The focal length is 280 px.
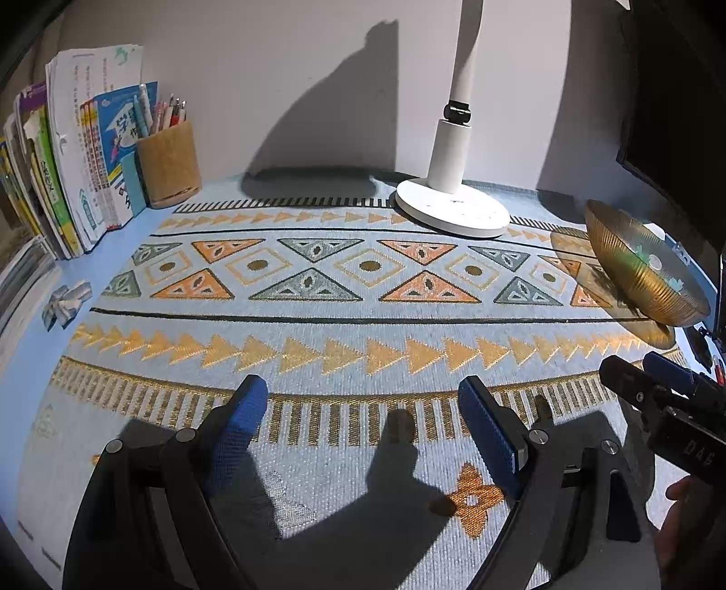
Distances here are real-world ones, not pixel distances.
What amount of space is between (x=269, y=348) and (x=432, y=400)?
0.345 ft

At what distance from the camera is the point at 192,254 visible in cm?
24.2

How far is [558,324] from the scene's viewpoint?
20.3cm

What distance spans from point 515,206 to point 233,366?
0.453 metres

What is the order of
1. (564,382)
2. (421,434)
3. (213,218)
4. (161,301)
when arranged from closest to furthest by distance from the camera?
(421,434) → (564,382) → (161,301) → (213,218)

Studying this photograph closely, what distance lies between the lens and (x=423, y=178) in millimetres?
410

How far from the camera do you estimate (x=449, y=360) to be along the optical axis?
17.3 cm

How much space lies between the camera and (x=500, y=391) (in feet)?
0.512

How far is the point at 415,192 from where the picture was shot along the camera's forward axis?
13.20 inches

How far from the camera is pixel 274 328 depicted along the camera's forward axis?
18.3 centimetres

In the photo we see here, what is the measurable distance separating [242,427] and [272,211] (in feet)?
0.923

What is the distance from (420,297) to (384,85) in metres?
0.320

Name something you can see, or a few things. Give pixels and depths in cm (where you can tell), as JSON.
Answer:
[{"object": "wooden pen holder", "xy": [168, 164], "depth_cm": 29.4}, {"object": "gold bowl", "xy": [626, 272]}, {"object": "dark monitor", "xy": [671, 127]}, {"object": "patterned mat", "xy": [345, 282], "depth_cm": 22.3}]

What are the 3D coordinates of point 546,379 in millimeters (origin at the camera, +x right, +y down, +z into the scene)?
(133, 55, 161)

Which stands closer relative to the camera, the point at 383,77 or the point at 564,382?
the point at 564,382

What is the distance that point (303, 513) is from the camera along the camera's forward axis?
0.333 feet

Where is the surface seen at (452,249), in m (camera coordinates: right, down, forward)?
(0.095, -0.055, 0.273)

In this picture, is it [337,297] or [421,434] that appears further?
[337,297]
